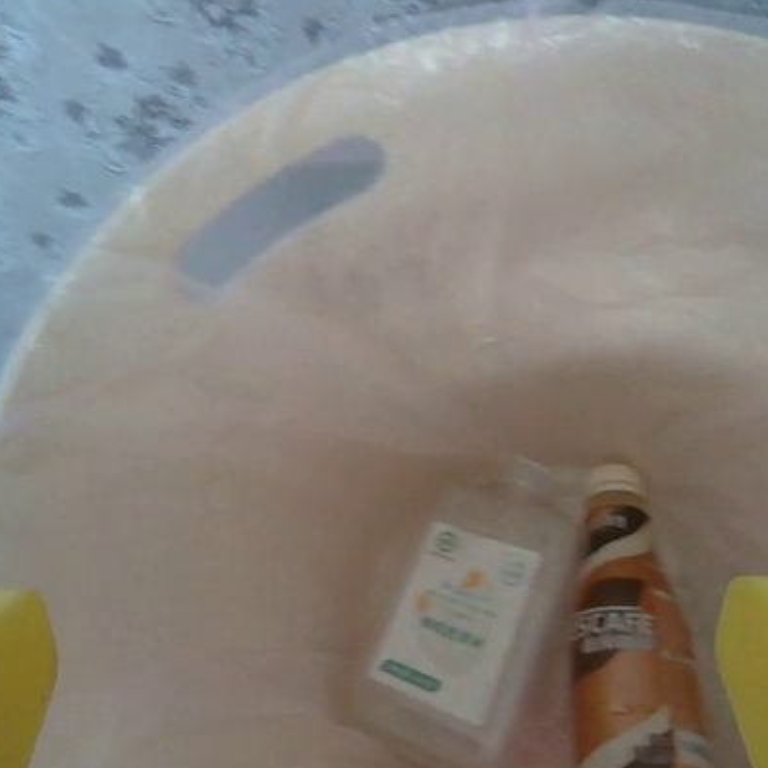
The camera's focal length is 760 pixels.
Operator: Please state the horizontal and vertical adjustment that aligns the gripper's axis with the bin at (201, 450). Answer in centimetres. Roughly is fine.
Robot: left by 6 centimetres and down by 8 centimetres
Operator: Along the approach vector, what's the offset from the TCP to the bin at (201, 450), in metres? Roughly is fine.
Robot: 0.16 metres
